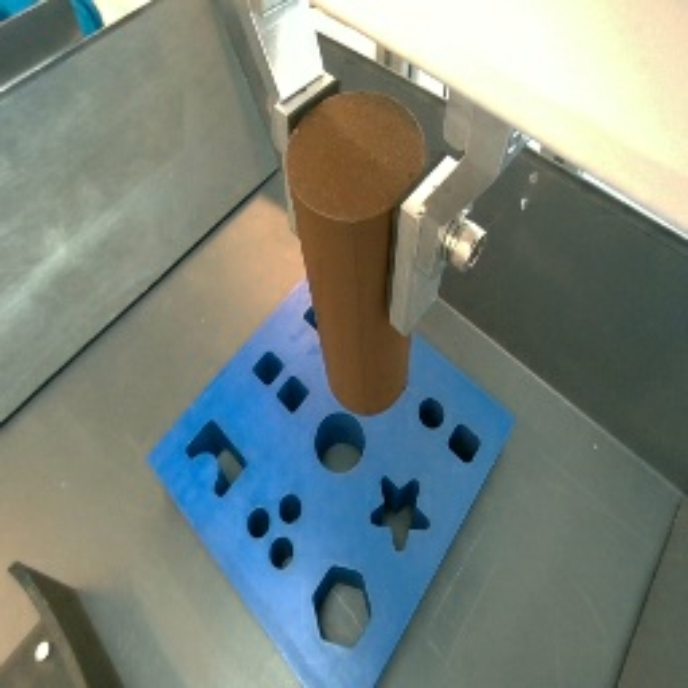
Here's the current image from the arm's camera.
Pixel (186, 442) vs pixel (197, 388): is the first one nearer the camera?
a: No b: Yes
b
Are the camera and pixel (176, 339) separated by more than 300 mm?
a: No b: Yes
b
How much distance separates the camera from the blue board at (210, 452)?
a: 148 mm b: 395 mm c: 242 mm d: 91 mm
b
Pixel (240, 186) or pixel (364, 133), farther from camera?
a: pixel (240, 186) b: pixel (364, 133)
a
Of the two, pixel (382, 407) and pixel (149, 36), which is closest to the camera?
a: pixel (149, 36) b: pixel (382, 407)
b
